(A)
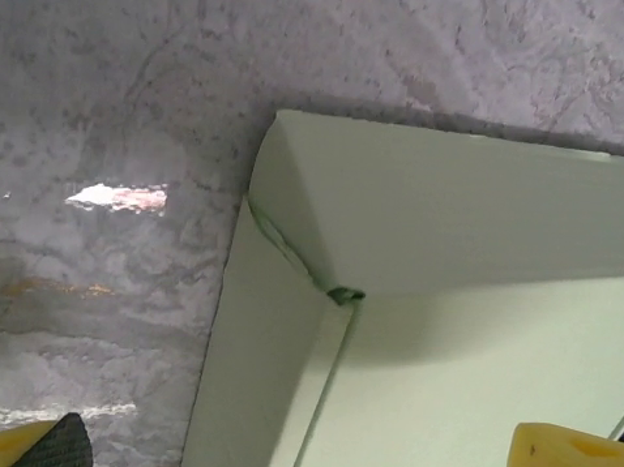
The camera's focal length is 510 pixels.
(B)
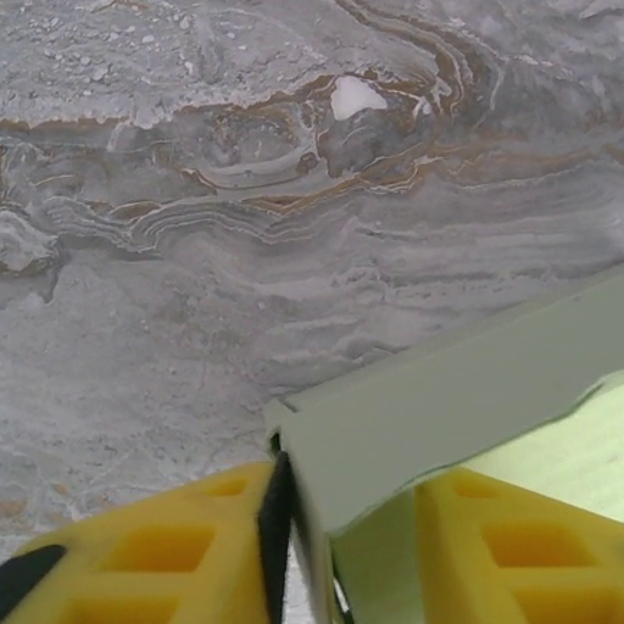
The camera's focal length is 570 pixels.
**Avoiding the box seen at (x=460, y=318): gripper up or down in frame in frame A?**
down

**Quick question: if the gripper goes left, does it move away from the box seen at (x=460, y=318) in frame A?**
yes

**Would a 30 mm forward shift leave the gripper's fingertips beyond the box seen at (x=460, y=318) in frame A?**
yes

